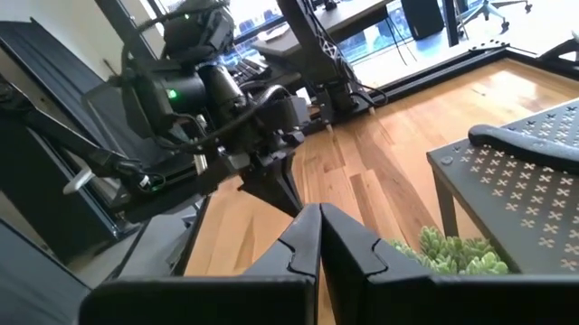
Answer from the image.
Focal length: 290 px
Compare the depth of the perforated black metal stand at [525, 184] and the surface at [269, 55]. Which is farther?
The surface at [269, 55]

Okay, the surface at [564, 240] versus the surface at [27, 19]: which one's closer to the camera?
The surface at [564, 240]

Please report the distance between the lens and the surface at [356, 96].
27.9 inches

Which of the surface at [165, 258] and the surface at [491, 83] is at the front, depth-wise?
The surface at [491, 83]

